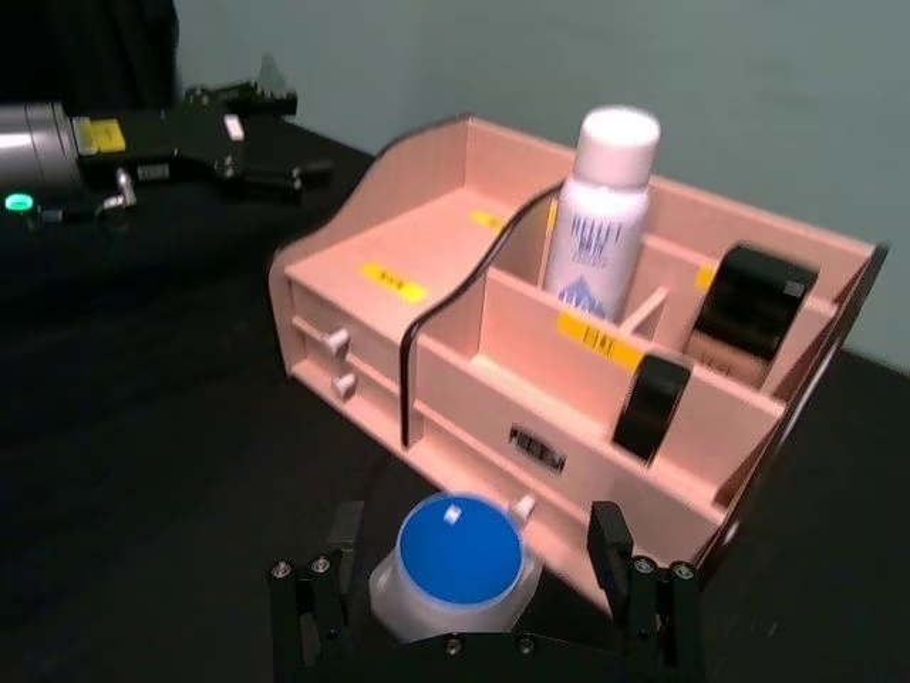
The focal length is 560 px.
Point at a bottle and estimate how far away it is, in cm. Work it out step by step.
Location: (595, 242)
Edges: (582, 310), (623, 107)
Size in the image = sqrt((623 - 582)**2 + (310 - 107)**2) = 207 px
Physical size ~ 9.8 cm
Depth = focal length * physical size / size in the image = 560 * 9.8 / 207 = 26.5 cm
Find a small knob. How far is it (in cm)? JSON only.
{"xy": [343, 383], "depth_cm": 34.8}
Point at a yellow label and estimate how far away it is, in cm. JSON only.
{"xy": [408, 290], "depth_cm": 32.8}
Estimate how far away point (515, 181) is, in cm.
40.6
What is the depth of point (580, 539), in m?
0.279
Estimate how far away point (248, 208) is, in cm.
57.5
